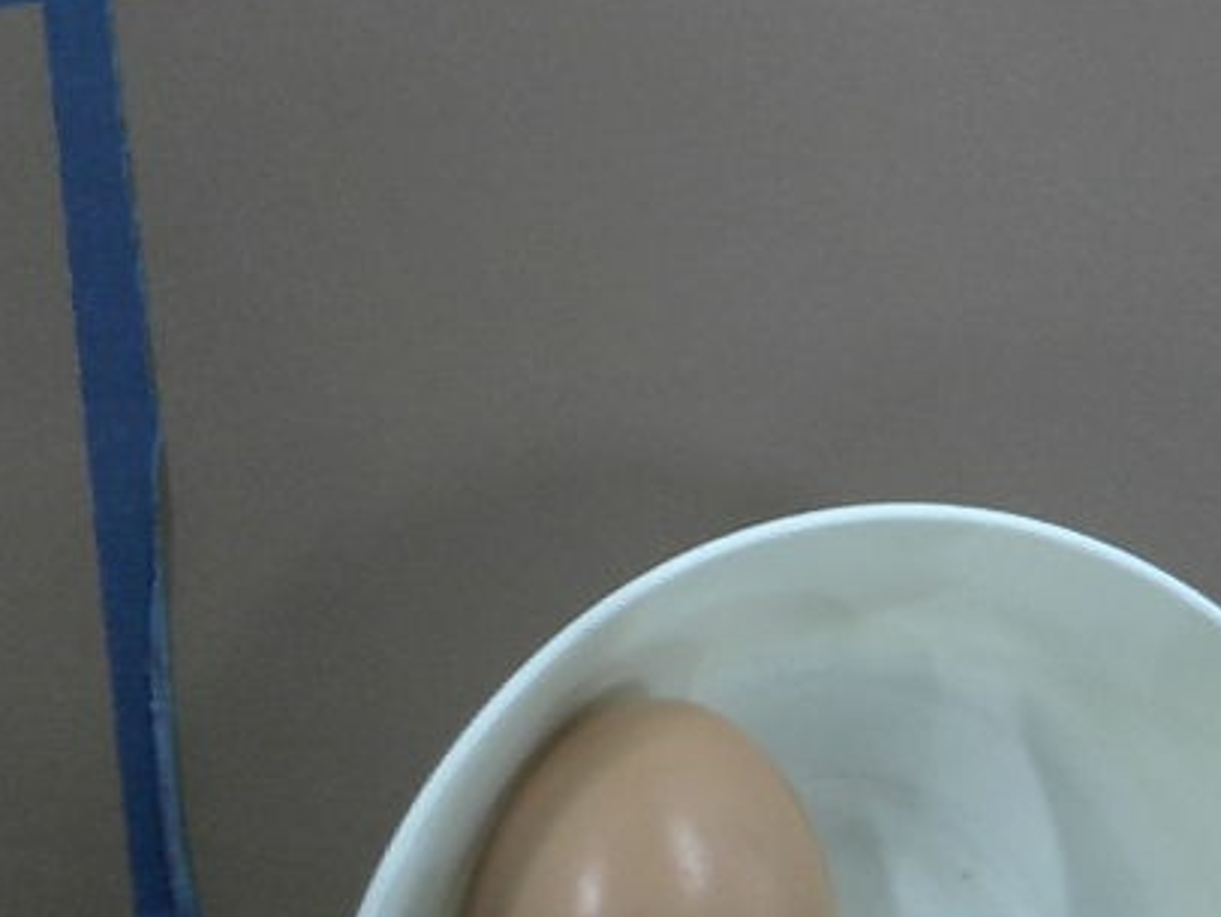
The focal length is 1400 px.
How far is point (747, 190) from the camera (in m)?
0.218
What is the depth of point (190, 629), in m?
0.189
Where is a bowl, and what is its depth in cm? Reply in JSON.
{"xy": [987, 554], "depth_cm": 17.1}
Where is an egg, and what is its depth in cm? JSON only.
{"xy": [657, 849], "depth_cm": 15.3}
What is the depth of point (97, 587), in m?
0.189
